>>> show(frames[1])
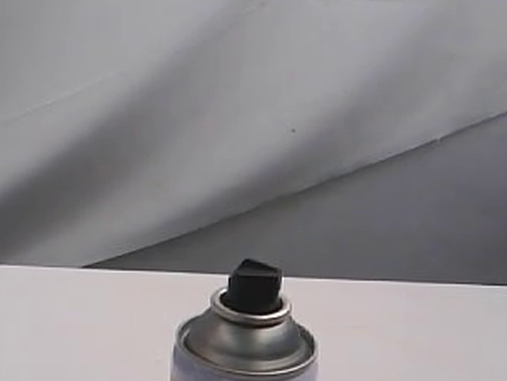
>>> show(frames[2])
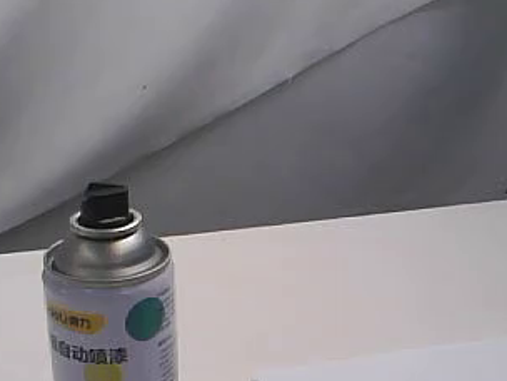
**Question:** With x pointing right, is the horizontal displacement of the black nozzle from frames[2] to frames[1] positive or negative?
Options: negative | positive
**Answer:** positive

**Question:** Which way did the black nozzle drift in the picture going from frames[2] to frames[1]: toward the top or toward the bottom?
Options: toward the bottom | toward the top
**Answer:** toward the bottom

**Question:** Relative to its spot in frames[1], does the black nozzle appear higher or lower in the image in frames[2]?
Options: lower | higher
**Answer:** higher

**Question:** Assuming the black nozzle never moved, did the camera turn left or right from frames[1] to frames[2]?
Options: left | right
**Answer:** right

